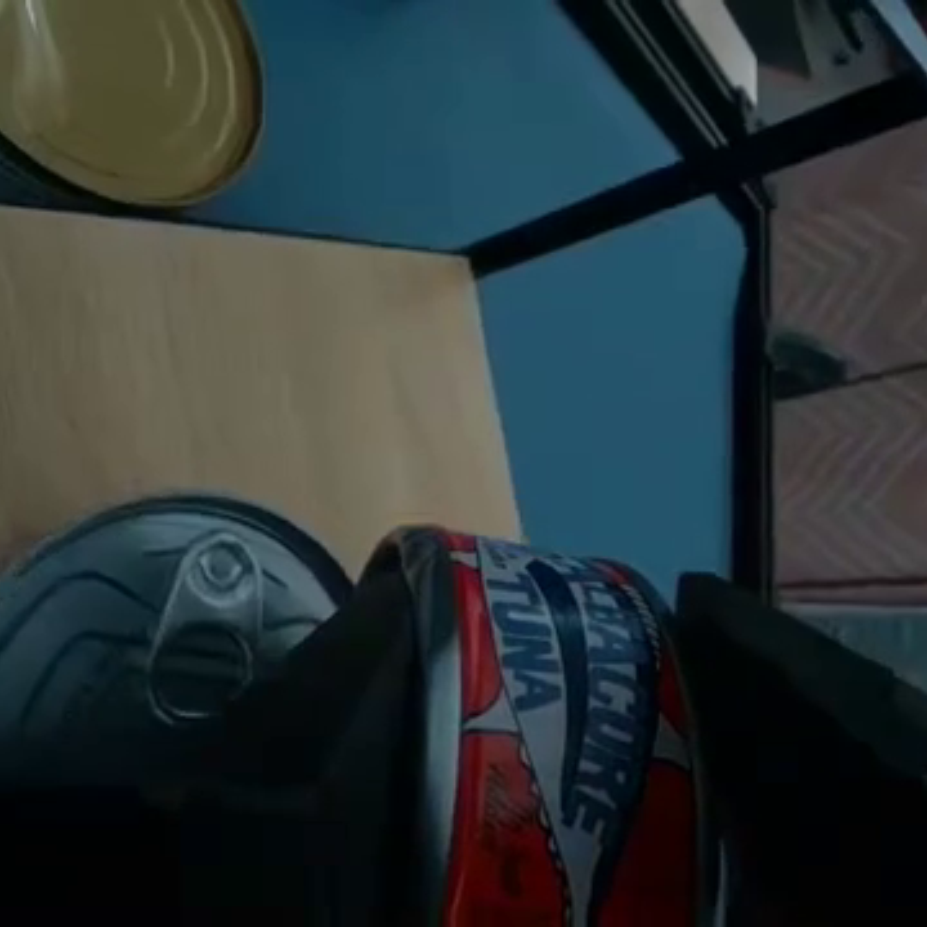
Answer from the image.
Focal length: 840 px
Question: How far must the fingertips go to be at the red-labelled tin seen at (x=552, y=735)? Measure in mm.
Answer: 26 millimeters

